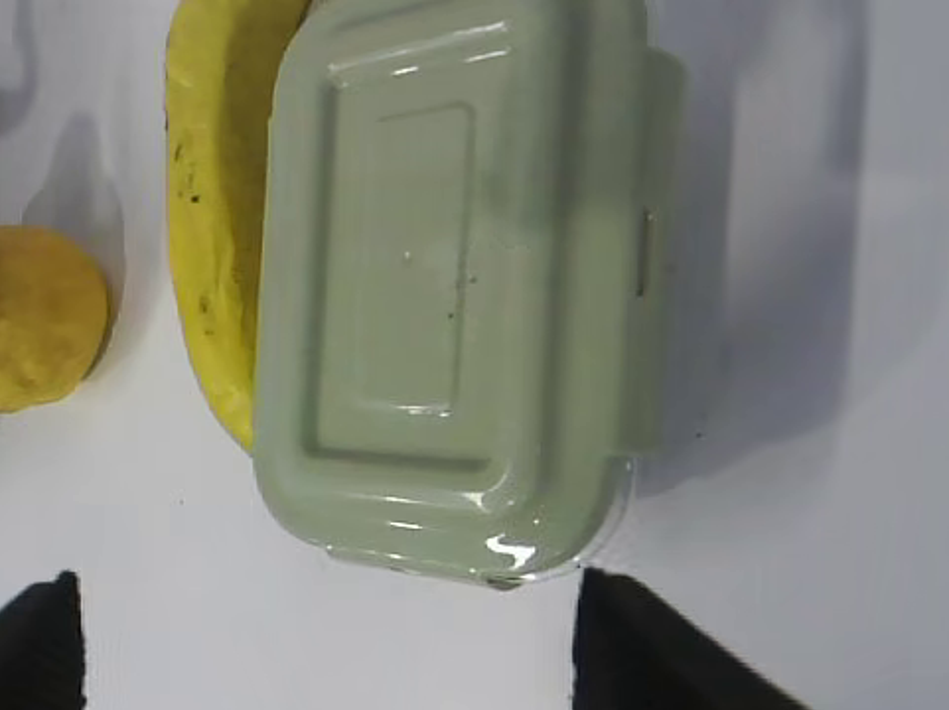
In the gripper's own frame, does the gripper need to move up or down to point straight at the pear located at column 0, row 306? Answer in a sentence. Shift down.
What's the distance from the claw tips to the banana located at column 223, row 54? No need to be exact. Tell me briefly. 0.24 m.
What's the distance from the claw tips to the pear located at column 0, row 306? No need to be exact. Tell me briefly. 0.26 m.
